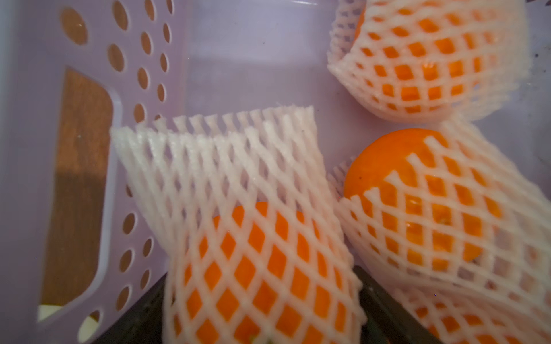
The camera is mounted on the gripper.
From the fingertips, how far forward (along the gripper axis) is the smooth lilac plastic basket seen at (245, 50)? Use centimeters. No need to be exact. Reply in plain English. The along-axis distance from the fingertips to the smooth lilac plastic basket seen at (245, 50) works out to 8 cm.
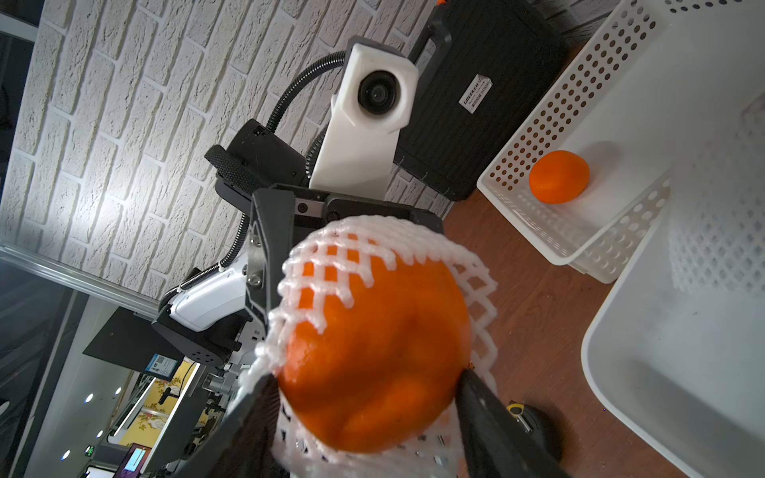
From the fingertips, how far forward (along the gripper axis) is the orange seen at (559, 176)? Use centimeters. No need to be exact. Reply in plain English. The along-axis distance from the fingertips to the orange seen at (559, 176) works out to 32 cm.
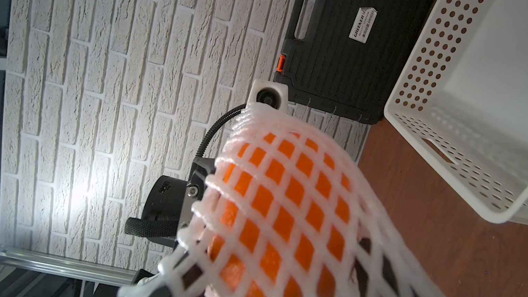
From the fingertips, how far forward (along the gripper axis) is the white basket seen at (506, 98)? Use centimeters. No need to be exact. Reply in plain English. The along-axis distance from the fingertips to the white basket seen at (506, 98) works out to 22 cm.
